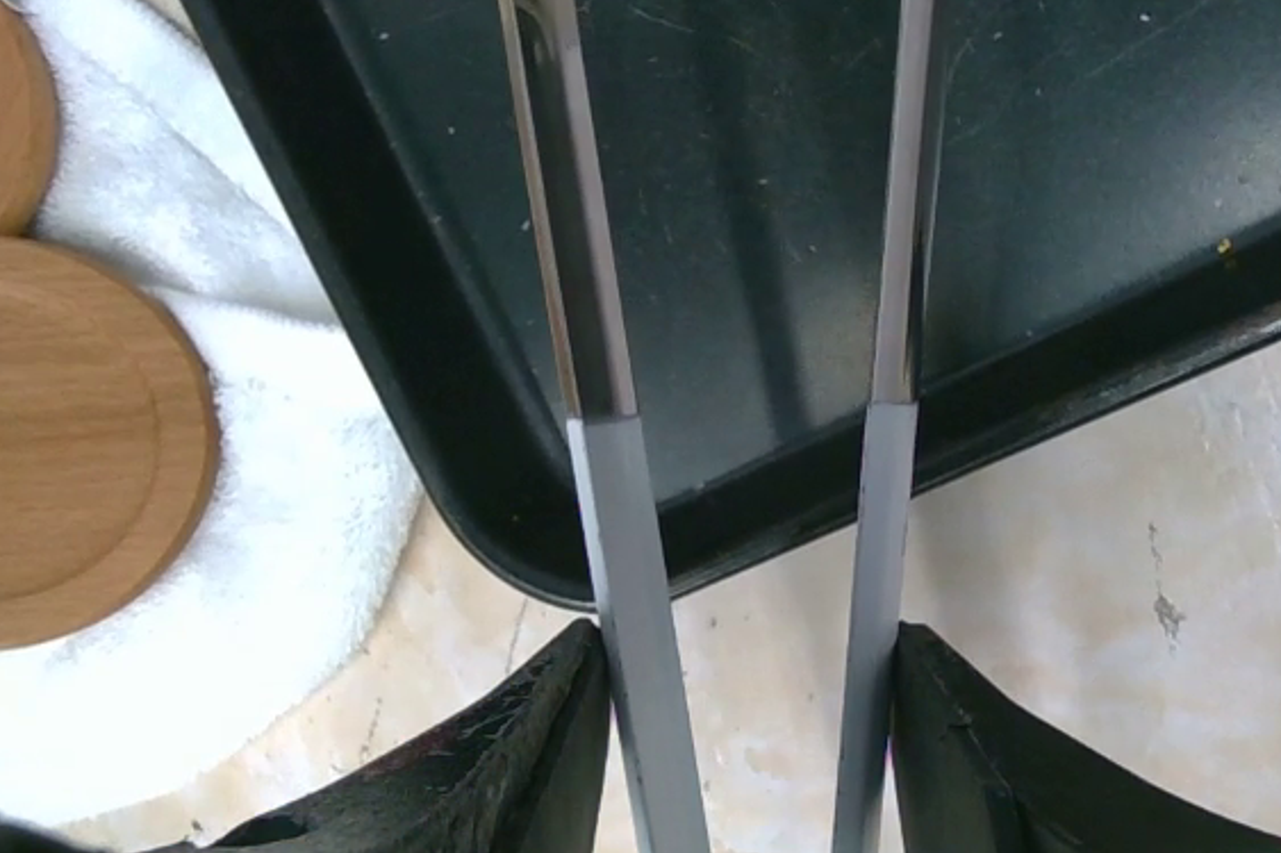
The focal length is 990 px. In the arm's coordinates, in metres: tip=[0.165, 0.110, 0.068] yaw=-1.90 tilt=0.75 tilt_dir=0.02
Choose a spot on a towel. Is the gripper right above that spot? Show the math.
Towel: pixel (55, 731)
Going straight down, the gripper lands at: (850, 557)
Gap right in the picture ~ -0.190 m
Gap up in the picture ~ -0.050 m
Picture right, in the arm's axes = (cos(yaw), sin(yaw)) = (cos(-1.90), sin(-1.90)) = (-0.323, -0.946)
Picture up, in the arm's axes = (-sin(yaw), cos(yaw)) = (0.946, -0.323)
Move = gap right * picture right + gap up * picture up = -0.190 * (-0.323, -0.946) + (-0.050) * (0.946, -0.323) = (0.014, 0.196) m
Target = tip + move = (0.165, 0.110) + (0.014, 0.196) = (0.179, 0.306) m
Distance to move = sqrt(0.014**2 + 0.196**2) = 0.196 m
Lined up (within 0.02 m)? 0.196 >= 0.02, so no
